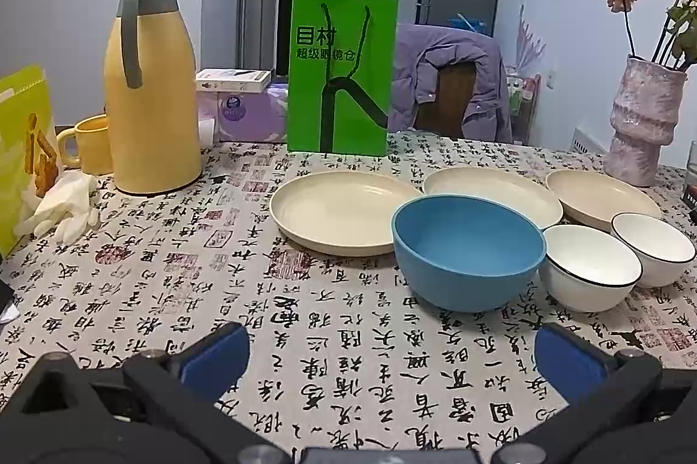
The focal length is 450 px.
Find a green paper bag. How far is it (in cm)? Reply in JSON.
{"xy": [343, 37], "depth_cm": 68.4}
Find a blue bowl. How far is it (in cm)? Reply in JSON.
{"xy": [466, 253], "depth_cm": 48.5}
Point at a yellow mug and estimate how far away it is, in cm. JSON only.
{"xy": [90, 132], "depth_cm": 58.3}
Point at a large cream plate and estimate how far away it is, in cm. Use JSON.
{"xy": [336, 213], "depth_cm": 57.8}
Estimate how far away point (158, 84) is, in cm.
51.7
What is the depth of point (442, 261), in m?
0.481
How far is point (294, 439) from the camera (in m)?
0.284
